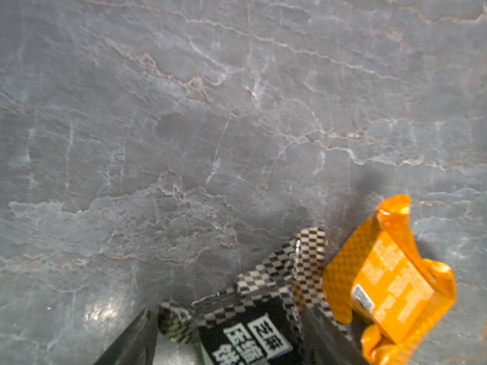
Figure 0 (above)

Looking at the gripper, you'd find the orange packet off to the right in this shot.
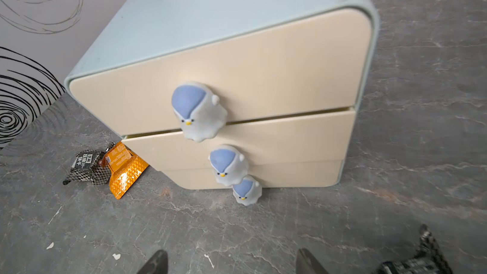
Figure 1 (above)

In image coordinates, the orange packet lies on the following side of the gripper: left.
